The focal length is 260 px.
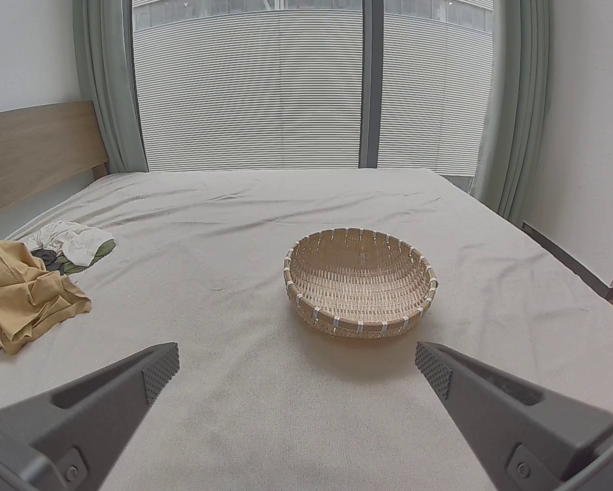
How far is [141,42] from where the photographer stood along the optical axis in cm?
105.9

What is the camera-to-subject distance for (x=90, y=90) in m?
1.035

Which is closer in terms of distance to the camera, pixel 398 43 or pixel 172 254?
pixel 172 254

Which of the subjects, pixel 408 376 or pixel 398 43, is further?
pixel 398 43

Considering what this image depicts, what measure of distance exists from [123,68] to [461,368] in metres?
1.726

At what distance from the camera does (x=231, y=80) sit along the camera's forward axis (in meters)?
1.226

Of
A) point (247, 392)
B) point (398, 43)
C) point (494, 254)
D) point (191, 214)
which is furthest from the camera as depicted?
point (398, 43)

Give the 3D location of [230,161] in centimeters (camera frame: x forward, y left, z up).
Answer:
(144.5, 45.2, 49.5)

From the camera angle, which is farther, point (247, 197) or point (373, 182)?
point (373, 182)

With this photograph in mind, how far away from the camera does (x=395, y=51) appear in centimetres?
109.0

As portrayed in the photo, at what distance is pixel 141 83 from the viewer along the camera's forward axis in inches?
46.61

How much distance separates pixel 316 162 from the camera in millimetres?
1474

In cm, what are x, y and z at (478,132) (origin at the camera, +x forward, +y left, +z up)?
(128.8, -104.5, 64.9)

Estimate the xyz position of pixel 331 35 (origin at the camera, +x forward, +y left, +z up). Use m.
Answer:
(1.130, -0.148, 1.129)

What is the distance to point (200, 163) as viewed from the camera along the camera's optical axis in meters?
1.438

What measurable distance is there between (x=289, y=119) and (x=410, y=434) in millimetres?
1452

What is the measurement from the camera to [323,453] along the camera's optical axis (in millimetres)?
260

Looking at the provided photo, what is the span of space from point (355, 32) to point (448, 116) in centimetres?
70.5

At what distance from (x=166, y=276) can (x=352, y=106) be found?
130.6 centimetres

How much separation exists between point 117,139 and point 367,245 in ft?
5.028

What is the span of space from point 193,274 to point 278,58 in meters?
1.256

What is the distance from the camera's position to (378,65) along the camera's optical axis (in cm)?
111.2

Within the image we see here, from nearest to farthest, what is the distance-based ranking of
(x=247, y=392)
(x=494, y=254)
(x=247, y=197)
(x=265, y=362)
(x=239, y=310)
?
(x=247, y=392)
(x=265, y=362)
(x=239, y=310)
(x=494, y=254)
(x=247, y=197)
